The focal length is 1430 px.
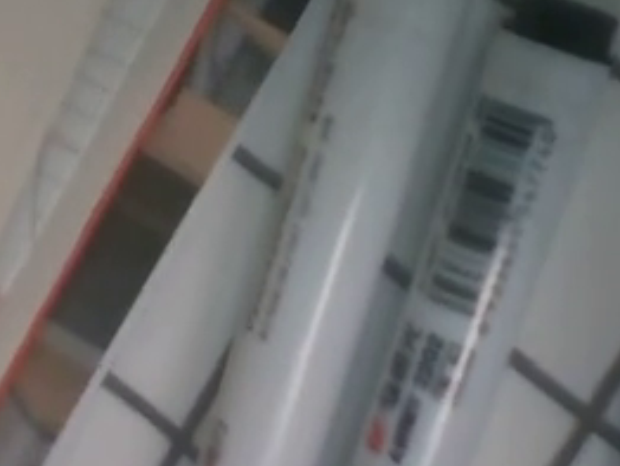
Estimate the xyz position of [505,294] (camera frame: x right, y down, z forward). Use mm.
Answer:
(25, 8, 185)

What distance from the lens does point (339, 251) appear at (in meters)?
0.191

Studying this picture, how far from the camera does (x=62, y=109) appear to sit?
7.48 inches

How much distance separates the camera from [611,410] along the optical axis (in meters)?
0.192

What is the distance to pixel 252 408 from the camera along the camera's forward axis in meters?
0.199

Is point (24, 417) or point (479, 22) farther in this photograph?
point (24, 417)

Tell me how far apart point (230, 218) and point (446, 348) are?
43 millimetres

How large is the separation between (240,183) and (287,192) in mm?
13

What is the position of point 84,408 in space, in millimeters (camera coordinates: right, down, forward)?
(-34, 27, 226)

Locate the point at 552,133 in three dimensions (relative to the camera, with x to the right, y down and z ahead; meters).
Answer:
(0.031, -0.013, 0.180)

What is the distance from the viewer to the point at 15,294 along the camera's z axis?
20.5cm

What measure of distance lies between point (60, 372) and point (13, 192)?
46 millimetres

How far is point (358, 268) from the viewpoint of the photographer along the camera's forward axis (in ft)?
0.628

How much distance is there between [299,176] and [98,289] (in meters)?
0.042

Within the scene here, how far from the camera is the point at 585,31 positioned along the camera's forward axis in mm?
180

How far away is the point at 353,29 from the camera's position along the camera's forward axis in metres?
0.191

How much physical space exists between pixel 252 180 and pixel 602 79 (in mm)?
57

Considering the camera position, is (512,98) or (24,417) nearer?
(512,98)

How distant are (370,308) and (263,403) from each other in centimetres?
1.9

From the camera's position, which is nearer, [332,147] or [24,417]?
[332,147]

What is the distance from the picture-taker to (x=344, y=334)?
0.194 metres
